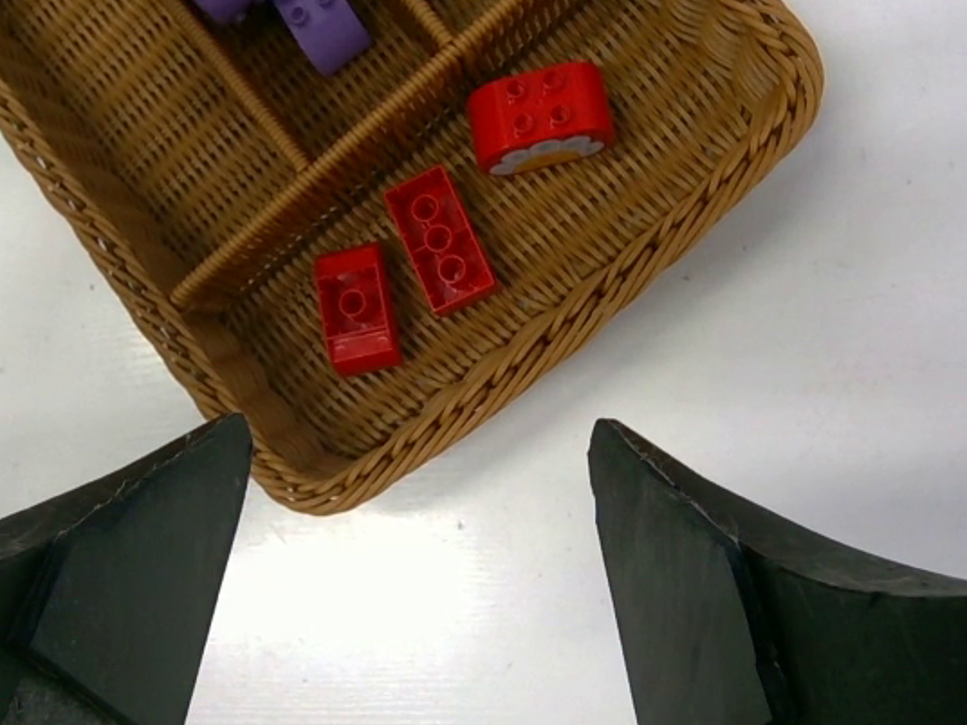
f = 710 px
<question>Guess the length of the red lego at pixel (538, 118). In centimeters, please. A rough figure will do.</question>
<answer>about 6 cm</answer>
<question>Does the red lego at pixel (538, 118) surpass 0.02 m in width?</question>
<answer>yes</answer>
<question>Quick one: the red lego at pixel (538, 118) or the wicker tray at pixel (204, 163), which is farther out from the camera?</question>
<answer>the wicker tray</answer>
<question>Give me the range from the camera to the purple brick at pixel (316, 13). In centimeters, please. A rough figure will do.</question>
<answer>about 35 cm</answer>
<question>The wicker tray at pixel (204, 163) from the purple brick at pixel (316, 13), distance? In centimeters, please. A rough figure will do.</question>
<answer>about 10 cm</answer>
